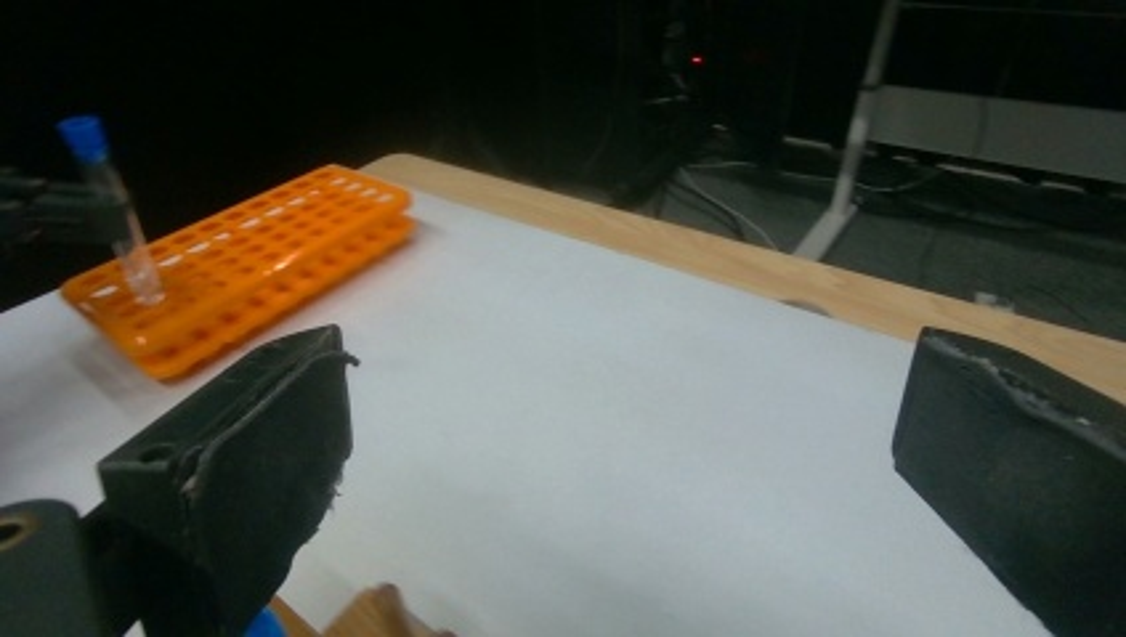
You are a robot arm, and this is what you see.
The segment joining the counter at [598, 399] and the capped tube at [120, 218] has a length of 11.6 inches.
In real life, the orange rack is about 9.2 inches long.
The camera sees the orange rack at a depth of 16.5 inches.
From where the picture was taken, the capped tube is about 12.7 inches away.
